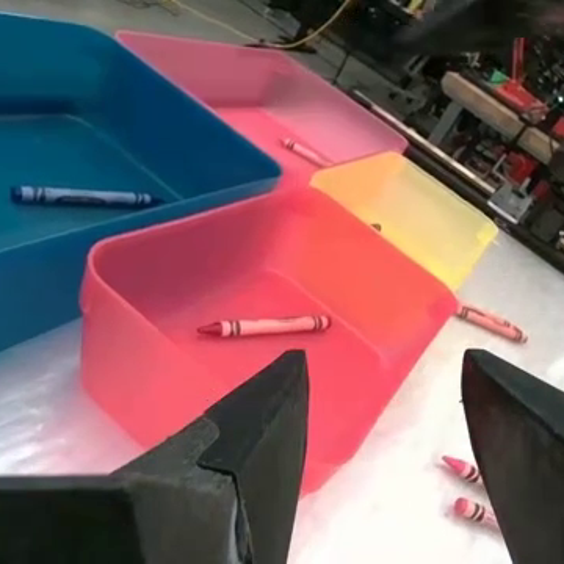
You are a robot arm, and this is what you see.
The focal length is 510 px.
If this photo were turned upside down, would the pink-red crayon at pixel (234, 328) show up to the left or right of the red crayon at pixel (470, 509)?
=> Right.
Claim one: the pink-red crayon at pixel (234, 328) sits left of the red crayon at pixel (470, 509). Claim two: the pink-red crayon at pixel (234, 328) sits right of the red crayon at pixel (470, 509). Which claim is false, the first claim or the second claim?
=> The second claim.
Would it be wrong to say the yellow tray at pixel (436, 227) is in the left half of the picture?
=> Yes.
